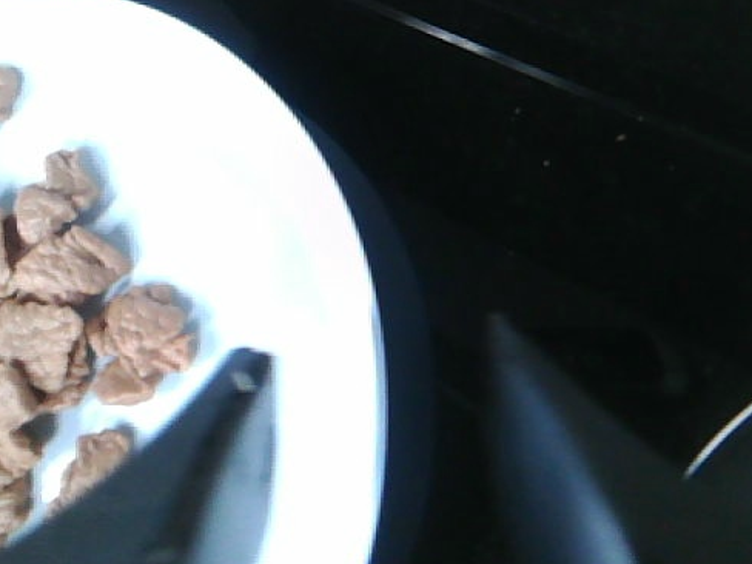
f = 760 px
Operator question: how far should I jog the arm left/right and up/down to center on the plate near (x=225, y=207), in cm? A rough figure will do. Use a full sentence. -> The move is 4 cm to the left and 1 cm up.
What's the distance to the plate from the camera position, in cm? A rough figure will do. Tell me briefly. -> The camera is 17 cm from the plate.
